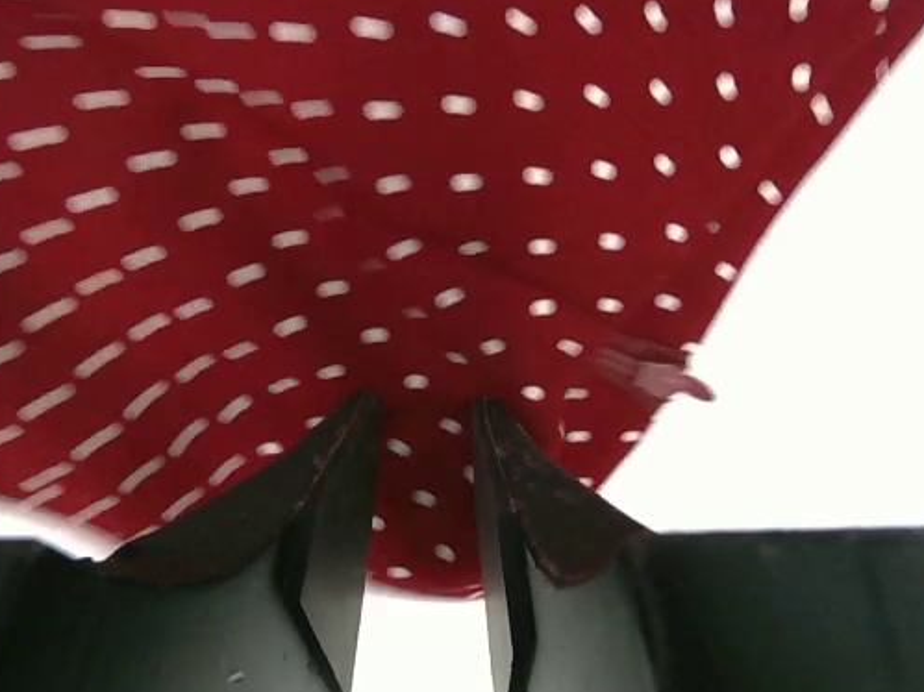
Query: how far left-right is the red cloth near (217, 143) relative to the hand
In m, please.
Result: left 0.037 m
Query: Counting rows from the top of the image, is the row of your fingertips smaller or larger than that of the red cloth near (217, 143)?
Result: larger
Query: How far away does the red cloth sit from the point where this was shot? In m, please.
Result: about 0.131 m
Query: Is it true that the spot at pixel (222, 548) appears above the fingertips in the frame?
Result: no
